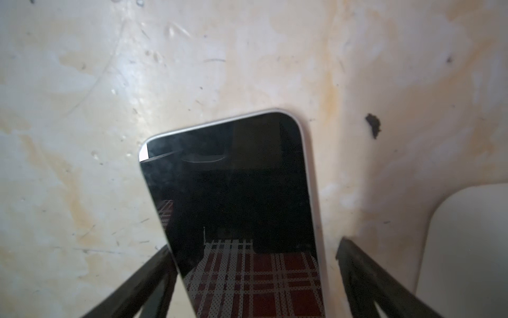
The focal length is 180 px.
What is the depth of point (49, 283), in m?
0.11
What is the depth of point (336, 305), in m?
0.12
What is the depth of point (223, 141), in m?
0.08
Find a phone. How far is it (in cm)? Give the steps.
Position in the image: (226, 172)
Opposite edges: (167, 240), (315, 209)
Apparent size = sqrt((315 - 167)**2 + (240 - 209)**2) = 151 px
Actual size ~ 7.6 cm
Depth = focal length * actual size / apparent size = 180 * 7.6 / 151 = 9.1 cm
